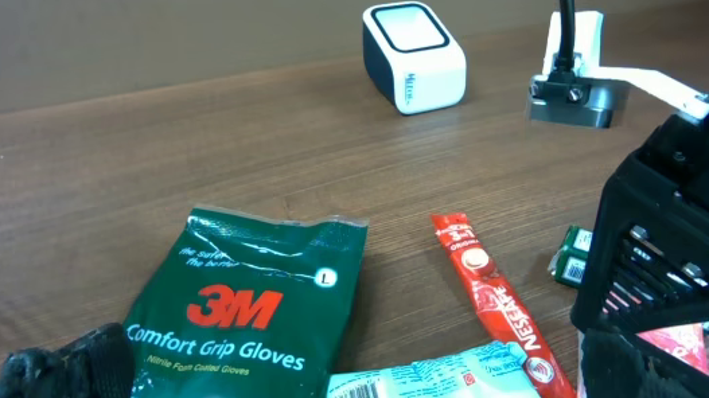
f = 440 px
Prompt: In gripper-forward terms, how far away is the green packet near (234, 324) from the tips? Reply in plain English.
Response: The approach depth from the fingertips to the green packet near (234, 324) is about 12.2 centimeters.

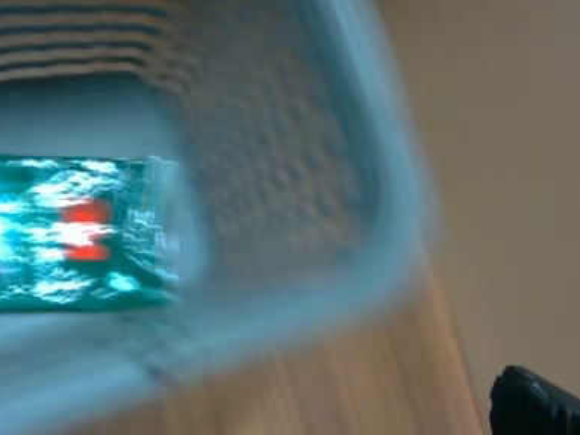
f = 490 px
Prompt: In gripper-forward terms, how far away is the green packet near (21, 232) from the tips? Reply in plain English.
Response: The approach depth from the fingertips to the green packet near (21, 232) is about 30.2 centimeters.

